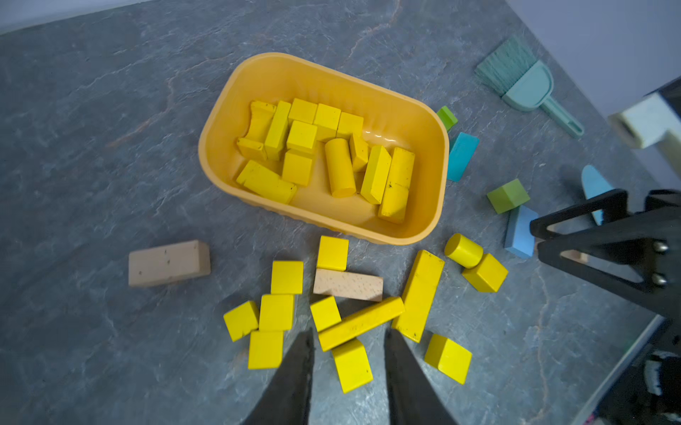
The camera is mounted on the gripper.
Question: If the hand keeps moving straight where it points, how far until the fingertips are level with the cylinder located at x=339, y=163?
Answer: About 20.9 centimeters.

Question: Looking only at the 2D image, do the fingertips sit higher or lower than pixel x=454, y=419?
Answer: The fingertips are higher in the 2D image.

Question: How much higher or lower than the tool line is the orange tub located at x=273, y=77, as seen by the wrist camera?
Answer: You need 9.1 centimeters up.

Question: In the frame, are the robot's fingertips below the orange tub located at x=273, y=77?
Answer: Yes.

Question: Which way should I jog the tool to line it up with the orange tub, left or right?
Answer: Going by the photo, left.

